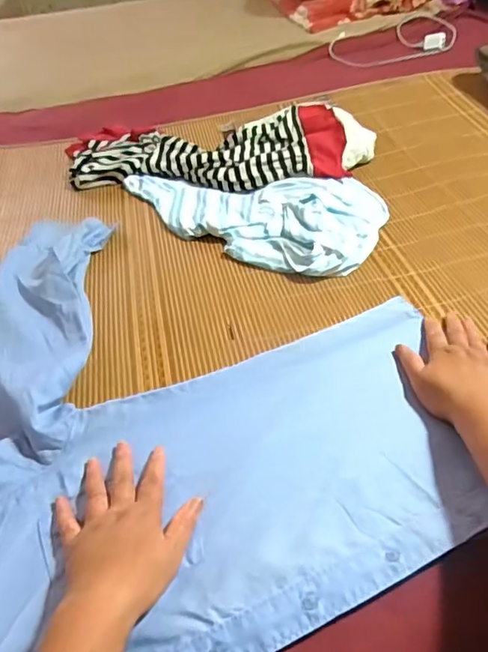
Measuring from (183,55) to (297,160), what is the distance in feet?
2.716

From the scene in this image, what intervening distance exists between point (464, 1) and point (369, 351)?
4.271ft

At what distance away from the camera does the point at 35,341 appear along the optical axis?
2.162ft

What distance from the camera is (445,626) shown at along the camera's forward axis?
0.407 m

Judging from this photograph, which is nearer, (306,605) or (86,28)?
(306,605)

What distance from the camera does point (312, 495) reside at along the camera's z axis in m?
0.484

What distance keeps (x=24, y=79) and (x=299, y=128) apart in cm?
92.0

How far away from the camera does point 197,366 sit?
2.032ft

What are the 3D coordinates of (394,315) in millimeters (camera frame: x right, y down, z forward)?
(188, -13, 654)

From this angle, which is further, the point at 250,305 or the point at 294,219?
the point at 294,219

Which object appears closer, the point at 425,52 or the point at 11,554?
the point at 11,554

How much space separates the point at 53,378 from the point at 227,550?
0.259 metres

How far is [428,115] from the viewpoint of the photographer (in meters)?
1.049

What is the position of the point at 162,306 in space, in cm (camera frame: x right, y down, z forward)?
(-11.0, -2.7, 70.2)

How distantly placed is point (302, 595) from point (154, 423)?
22.5 centimetres

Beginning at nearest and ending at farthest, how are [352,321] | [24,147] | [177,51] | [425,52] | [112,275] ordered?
[352,321]
[112,275]
[24,147]
[425,52]
[177,51]

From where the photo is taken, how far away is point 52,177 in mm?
983

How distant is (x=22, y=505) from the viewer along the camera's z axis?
0.497 metres

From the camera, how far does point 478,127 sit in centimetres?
99.5

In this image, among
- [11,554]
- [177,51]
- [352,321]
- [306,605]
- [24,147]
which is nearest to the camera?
[306,605]

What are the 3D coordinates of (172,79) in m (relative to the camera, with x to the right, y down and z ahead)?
(-0.196, -0.675, 1.433)

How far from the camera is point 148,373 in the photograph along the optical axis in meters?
0.614

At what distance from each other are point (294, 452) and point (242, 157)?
23.34 inches
